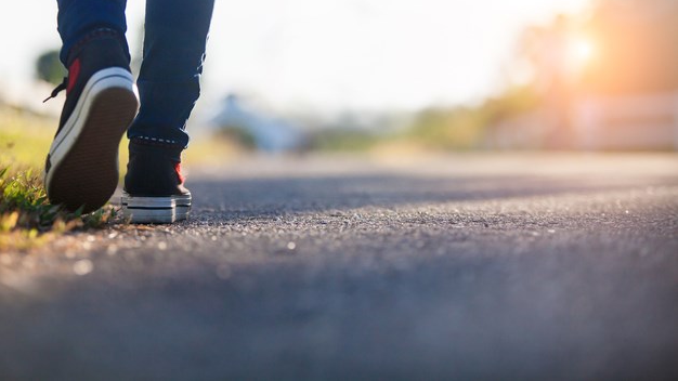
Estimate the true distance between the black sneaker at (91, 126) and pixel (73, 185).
0.08 m
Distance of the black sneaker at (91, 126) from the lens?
1.29 m
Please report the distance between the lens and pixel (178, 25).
1.46 m
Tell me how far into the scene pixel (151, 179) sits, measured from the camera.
1.44 m
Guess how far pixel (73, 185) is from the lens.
1.32 m
